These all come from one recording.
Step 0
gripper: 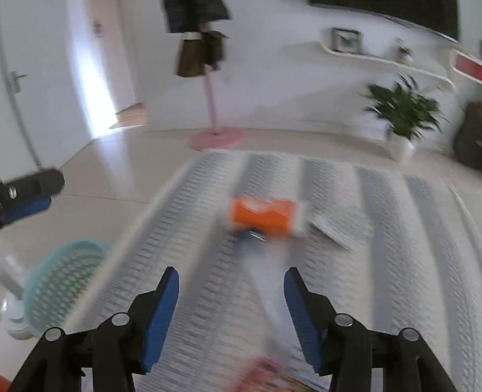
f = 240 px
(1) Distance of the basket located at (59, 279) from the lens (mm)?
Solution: 462 millimetres
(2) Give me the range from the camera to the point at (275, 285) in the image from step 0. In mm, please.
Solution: 293 millimetres
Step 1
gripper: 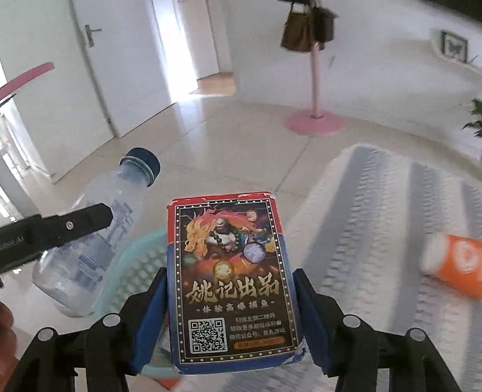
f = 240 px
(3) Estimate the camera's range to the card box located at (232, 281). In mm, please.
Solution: 101 millimetres
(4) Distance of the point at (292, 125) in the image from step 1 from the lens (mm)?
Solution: 1412 millimetres
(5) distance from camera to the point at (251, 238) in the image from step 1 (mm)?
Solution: 116 millimetres
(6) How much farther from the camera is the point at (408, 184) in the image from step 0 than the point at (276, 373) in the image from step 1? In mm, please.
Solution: 255 millimetres
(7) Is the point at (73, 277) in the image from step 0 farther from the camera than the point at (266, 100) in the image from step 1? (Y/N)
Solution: N
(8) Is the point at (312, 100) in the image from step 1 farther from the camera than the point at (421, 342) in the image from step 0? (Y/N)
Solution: Y
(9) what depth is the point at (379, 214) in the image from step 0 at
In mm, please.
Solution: 375 millimetres
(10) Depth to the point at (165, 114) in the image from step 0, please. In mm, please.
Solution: 1827 millimetres
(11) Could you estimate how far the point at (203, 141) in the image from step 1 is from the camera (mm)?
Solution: 1442 millimetres
